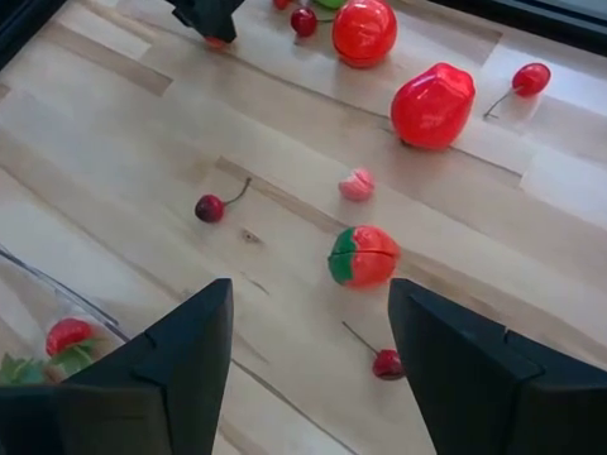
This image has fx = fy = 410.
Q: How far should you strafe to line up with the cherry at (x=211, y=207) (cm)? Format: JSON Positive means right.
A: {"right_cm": -7}
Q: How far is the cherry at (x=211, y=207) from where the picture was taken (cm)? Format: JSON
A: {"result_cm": 33}
